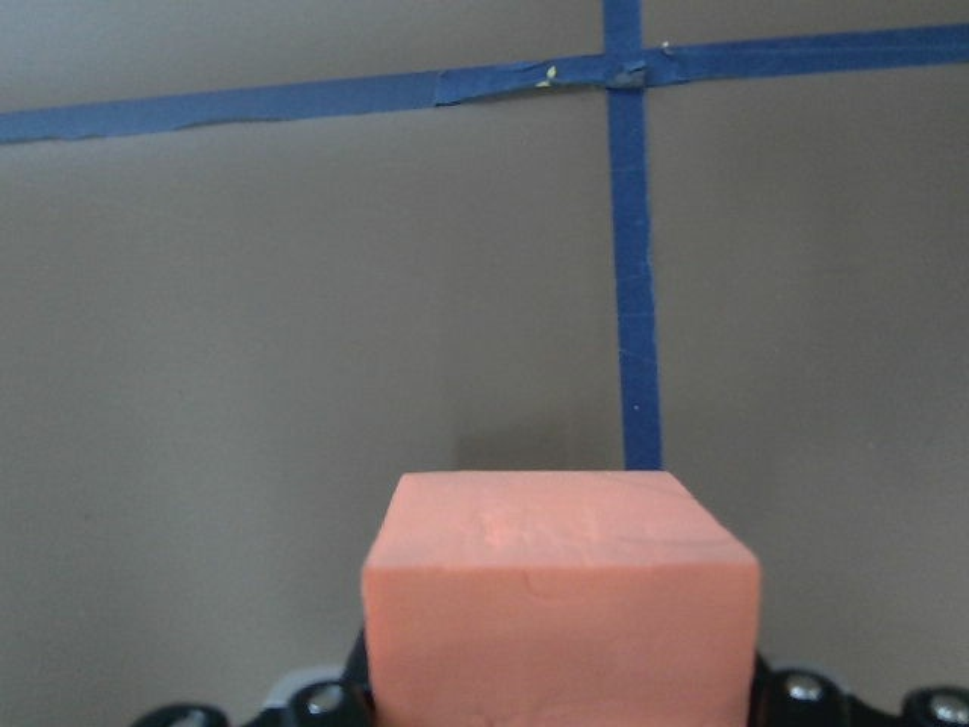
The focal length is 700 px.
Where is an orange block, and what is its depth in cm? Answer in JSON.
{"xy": [536, 599], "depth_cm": 10.0}
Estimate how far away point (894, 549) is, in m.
0.183
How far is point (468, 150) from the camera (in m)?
0.184
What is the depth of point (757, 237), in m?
0.181
